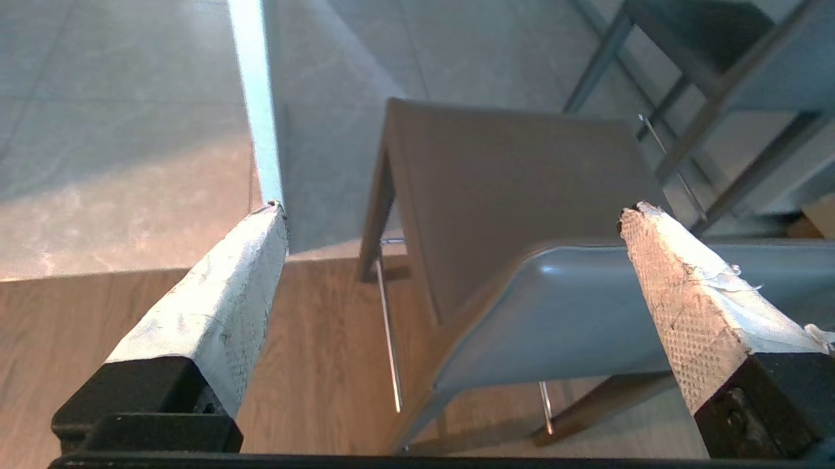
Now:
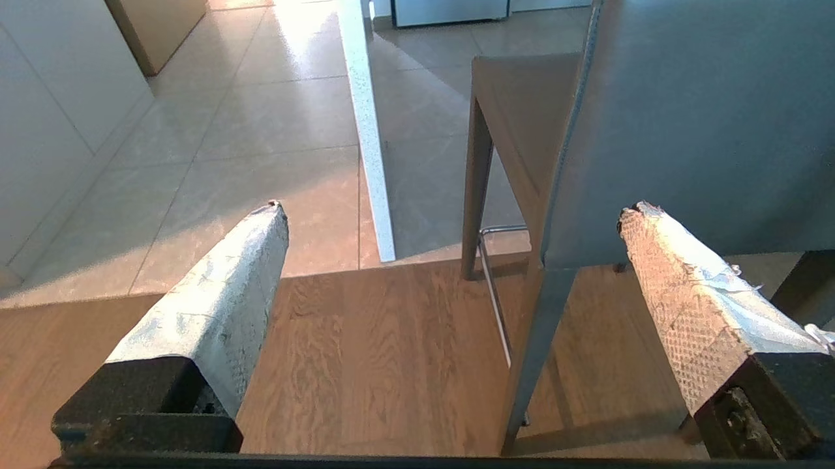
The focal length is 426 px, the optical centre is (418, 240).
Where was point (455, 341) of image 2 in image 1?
[345, 348]
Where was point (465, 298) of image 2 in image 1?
[358, 302]
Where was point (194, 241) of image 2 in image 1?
[37, 214]
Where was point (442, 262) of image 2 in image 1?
[338, 260]
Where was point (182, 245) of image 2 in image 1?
[21, 218]
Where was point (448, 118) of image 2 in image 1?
[357, 84]
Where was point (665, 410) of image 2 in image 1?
[524, 417]
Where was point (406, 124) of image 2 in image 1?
[309, 84]
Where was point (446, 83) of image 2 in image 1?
[358, 38]
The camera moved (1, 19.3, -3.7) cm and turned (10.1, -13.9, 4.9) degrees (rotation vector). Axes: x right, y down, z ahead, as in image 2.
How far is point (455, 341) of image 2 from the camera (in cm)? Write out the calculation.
Match in image 1: (345, 348)
Lens distortion: small
With the camera's turn undone = (345, 348) rotated by (-10.1, 13.9, -4.9) degrees = (461, 433)
Disparity in y = 433 - 341 = 92 px
Pixels from centre = 433 - 240 = 193 px
Depth = (focal length * move down - pixels from centre * move ahead) / disparity = (426 * 19.3 - 193 * (-3.7)) / 92 = (8221.8 - (-714.1)) / 92 = 8935.9 / 92 = 97.1 cm
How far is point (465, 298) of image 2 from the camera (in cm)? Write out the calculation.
Match in image 1: (358, 302)
Lens distortion: small
With the camera's turn undone = (358, 302) rotated by (-10.1, 13.9, -4.9) degrees = (471, 382)
Disparity in y = 382 - 298 = 84 px
Pixels from centre = 382 - 240 = 142 px
Depth = (focal length * move down - pixels from centre * move ahead) / disparity = (426 * 19.3 - 142 * (-3.7)) / 84 = (8221.8 - (-525.4)) / 84 = 8747.2 / 84 = 104.1 cm
